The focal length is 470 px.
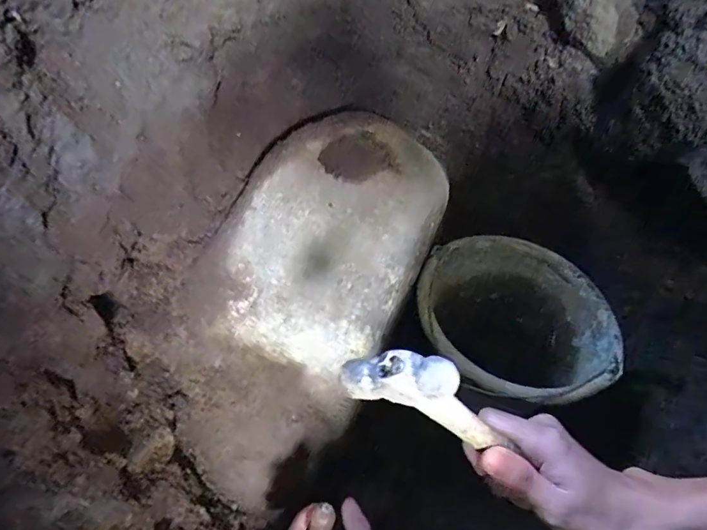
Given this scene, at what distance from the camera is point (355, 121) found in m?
0.534

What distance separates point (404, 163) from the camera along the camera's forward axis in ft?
1.697

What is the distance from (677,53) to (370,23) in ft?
1.161

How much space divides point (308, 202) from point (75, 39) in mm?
240

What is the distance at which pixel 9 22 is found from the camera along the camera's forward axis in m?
0.370

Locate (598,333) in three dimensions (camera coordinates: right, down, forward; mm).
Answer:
(309, 87, 568)

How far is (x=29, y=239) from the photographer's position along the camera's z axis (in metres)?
0.391

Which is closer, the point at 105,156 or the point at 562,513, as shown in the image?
the point at 562,513

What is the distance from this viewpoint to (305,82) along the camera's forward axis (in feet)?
2.019

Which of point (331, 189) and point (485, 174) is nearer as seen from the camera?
point (331, 189)

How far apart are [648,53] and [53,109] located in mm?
581

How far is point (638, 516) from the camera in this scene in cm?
30.2

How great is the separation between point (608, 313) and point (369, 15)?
48.2 cm

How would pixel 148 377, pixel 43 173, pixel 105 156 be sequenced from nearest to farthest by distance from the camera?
1. pixel 43 173
2. pixel 105 156
3. pixel 148 377

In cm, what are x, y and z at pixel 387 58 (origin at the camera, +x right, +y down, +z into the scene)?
(4.6, -27.6, 62.8)

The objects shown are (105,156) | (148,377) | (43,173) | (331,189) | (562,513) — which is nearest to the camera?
(562,513)

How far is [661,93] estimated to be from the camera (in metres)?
0.477

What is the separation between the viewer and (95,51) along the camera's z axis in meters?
0.426

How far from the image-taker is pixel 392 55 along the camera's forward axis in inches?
24.58

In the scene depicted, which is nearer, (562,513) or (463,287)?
(562,513)

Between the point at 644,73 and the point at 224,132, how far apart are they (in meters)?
0.476

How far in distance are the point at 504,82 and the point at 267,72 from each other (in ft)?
1.027

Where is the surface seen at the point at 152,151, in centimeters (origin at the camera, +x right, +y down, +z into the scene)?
(-19.2, -11.0, 47.5)
